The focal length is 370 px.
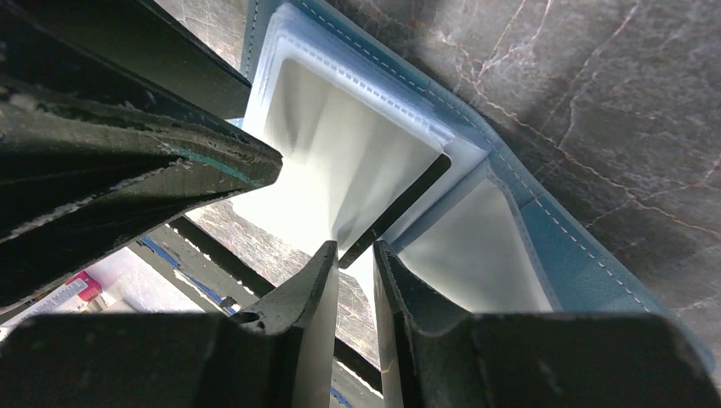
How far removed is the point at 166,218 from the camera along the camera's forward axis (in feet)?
0.331

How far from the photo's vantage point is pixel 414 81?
4.02 inches

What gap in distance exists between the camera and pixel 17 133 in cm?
5.6

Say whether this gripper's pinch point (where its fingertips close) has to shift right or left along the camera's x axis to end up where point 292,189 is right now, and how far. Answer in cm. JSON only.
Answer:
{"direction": "left", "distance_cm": 2.5}

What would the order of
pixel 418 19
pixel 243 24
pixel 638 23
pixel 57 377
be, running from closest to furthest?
pixel 57 377, pixel 638 23, pixel 418 19, pixel 243 24

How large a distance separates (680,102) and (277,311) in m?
0.096

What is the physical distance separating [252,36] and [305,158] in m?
0.045

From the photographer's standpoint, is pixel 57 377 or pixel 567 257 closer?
pixel 57 377

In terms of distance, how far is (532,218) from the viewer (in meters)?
0.104

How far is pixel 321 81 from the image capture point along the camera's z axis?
104 mm

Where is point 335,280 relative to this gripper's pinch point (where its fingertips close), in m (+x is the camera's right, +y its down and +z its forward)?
(-0.007, 0.008, -0.025)

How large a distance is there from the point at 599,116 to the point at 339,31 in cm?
7.1

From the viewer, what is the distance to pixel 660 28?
7.2cm

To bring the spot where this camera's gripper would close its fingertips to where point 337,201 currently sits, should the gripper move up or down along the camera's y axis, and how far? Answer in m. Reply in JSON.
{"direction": "up", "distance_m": 0.019}

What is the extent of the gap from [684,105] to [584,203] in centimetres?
3.2

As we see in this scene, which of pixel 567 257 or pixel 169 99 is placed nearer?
pixel 169 99

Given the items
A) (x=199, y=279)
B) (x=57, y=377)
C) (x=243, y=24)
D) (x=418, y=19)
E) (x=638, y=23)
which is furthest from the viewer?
(x=199, y=279)

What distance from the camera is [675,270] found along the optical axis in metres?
0.099

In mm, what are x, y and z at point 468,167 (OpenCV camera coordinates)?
(31, -11, 103)

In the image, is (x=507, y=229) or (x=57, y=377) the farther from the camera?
(x=507, y=229)

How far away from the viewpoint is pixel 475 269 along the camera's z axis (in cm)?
12.1

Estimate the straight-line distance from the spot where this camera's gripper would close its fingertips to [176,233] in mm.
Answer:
196

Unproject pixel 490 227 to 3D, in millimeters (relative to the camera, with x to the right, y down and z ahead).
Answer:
(39, 7, 110)

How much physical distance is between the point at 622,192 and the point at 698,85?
2.9 centimetres

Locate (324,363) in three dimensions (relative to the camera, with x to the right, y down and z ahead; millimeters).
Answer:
(-8, 39, 90)

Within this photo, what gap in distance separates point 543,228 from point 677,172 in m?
0.032

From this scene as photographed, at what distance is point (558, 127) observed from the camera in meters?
0.093
